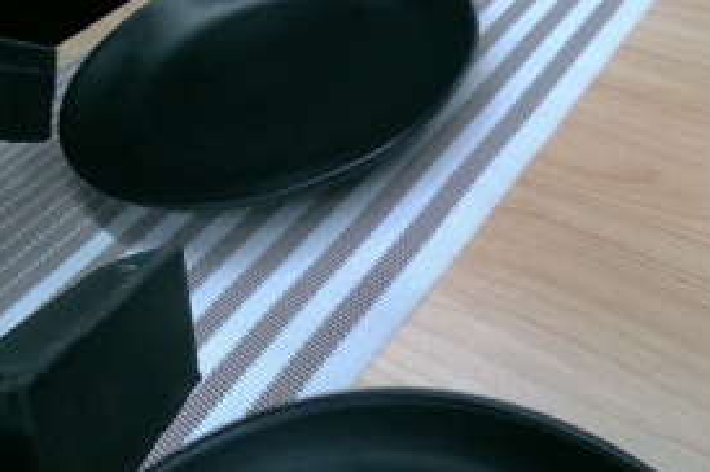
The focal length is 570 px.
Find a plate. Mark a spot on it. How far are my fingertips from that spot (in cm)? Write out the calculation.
Where the fingertips would meet: pixel (464, 260), depth ~ 11.2 cm
Plate: pixel (275, 73), depth ~ 30.6 cm
Ahead = object depth - fingertip depth = 30.6 - 11.2 = 19.4 cm
Right of the fingertips ~ -8.7 cm
Down from the fingertips ~ -9.0 cm
Straight-line distance = sqrt(ahead**2 + right**2 + down**2) = sqrt(19.4**2 + (-8.7)**2 + (-9.0)**2) = 23.1 cm
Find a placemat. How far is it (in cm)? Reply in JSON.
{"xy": [317, 268], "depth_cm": 22.7}
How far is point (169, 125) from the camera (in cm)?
28.9
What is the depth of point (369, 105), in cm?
27.6
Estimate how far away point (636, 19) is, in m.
0.301
